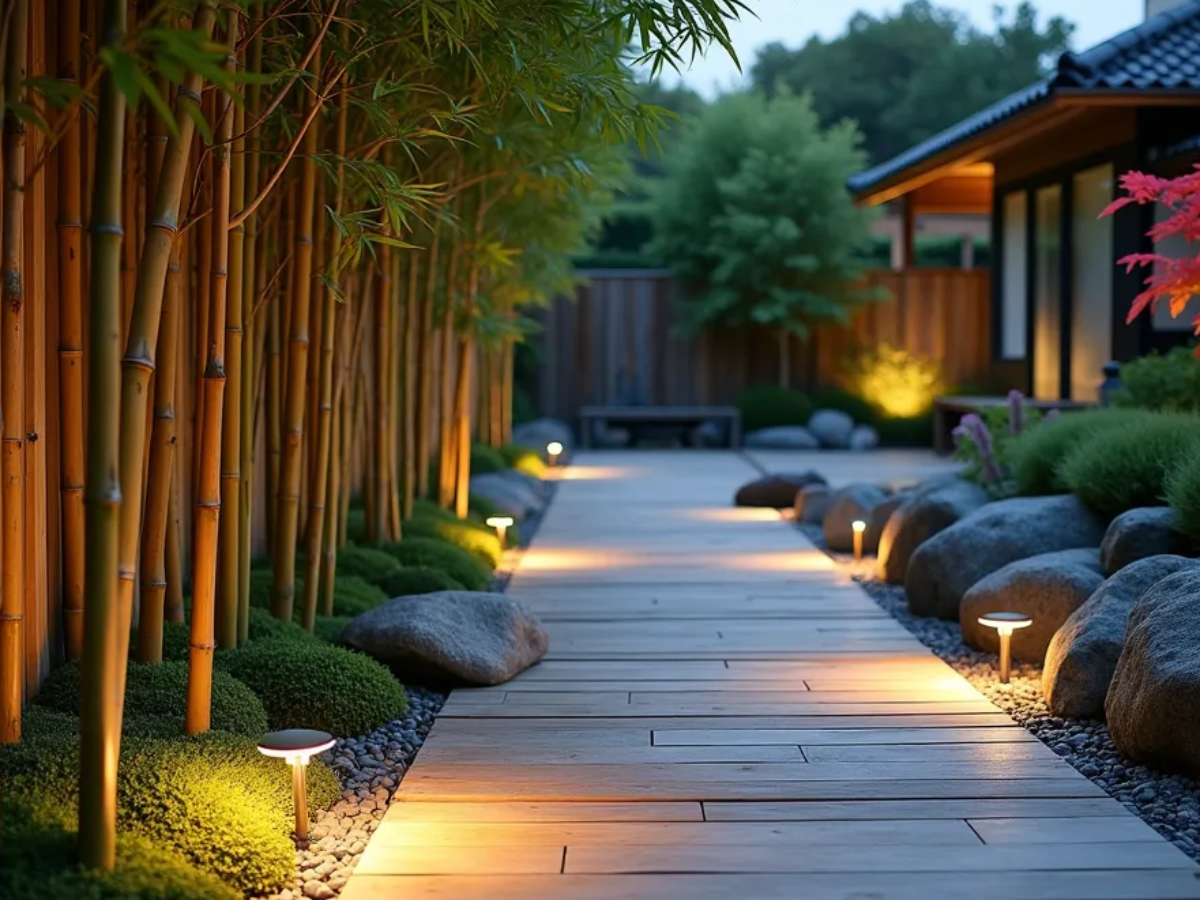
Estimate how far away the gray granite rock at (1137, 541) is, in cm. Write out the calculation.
Edges: (1100, 559), (1181, 534)
True size ≈ 25.4 cm
Apparent size = √((1181 − 1100)² + (559 − 534)²) = 85 px
Focal length ≈ 1520 px
Distance from the camera = focal length × true size ÷ apparent size = 1520 × 25.4 ÷ 85 = 454.2 cm
